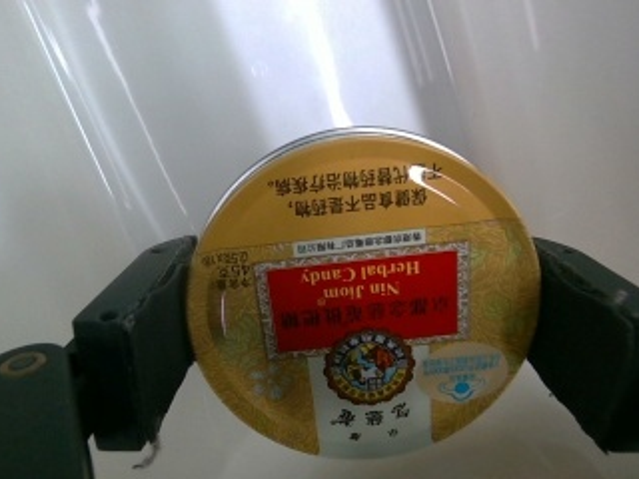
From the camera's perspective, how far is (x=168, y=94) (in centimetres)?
16.9

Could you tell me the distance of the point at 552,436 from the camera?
218 mm

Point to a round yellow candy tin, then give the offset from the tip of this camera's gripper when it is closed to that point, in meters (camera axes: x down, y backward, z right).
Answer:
(368, 294), offset (0.004, 0.030, 0.000)

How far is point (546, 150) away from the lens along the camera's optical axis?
19.0 centimetres

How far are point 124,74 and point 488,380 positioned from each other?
0.532ft

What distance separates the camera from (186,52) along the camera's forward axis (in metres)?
0.166

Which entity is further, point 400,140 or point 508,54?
point 508,54

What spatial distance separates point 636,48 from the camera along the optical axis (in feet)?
0.613

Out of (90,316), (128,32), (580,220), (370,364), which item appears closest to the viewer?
(90,316)

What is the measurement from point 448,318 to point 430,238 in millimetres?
17

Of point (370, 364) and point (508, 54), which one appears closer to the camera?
point (370, 364)

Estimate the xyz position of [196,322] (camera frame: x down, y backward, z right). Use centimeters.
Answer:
(1.6, -8.2, -2.3)

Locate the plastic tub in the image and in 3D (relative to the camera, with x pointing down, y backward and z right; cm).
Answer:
(48, 150), at (-3.4, -16.7, -10.5)

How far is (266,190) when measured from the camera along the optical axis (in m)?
0.077

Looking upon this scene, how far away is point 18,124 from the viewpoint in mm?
165

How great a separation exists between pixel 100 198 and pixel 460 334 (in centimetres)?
14.9

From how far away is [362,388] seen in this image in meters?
0.087

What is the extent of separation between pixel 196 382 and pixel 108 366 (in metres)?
0.137

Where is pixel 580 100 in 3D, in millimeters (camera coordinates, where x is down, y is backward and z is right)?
(-61, -188, 114)
